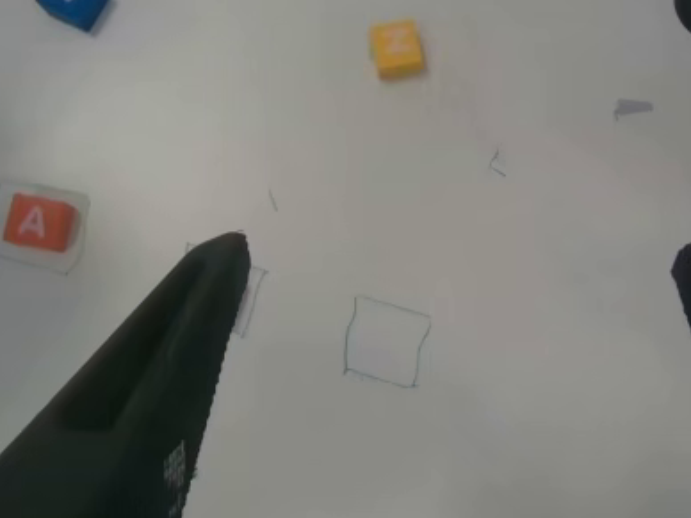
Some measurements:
Question: Tell me if point x=608, y=444 is nearer to the camera than 70 cm. (Y/N)
Answer: Y.

Question: Tell me if point x=633, y=200 is nearer to the camera than 20 cm. (Y/N)
Answer: N.

Question: Tell me if point x=585, y=178 is nearer to the camera than 27 cm. (Y/N)
Answer: N.

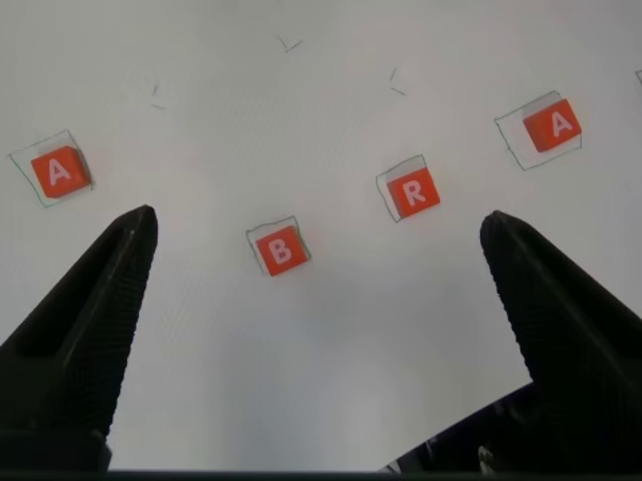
Question: Tell me if point x=335, y=194 is nearer to the camera than 17 cm. (Y/N)
Answer: N.

Question: Tell me if point x=619, y=287 is nearer to the camera than 67 cm. (Y/N)
Answer: Y.

Question: Tell me if point x=577, y=346 is nearer to the camera than 5.1 cm. (Y/N)
Answer: N.

